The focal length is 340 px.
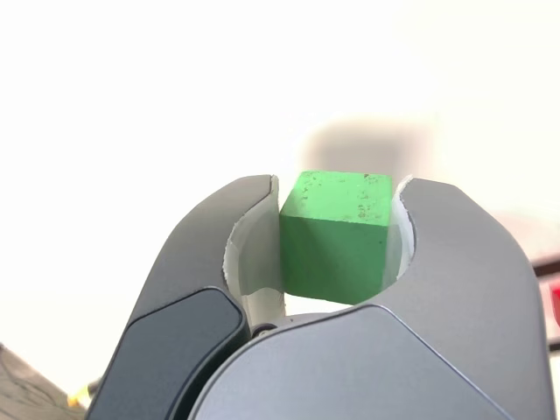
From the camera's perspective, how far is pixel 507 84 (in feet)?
0.590

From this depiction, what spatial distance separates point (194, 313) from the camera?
0.069 meters

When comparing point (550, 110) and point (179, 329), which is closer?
point (179, 329)

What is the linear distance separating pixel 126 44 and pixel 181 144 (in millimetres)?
64

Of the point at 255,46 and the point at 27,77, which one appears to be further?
the point at 27,77

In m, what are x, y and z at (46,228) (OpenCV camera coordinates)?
(-0.185, 0.015, 0.271)

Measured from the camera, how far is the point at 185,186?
9.29 inches

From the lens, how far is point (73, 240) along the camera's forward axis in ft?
0.900

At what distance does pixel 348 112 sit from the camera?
197 millimetres

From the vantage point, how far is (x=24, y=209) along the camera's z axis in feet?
0.865

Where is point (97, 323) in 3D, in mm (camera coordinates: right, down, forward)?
(-174, 109, 328)

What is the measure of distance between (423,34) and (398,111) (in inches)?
1.57

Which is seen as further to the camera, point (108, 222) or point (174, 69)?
point (108, 222)

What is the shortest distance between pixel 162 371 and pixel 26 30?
223mm

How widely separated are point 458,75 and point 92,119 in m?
0.219

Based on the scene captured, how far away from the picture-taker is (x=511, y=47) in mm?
171

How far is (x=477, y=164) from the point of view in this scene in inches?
8.05
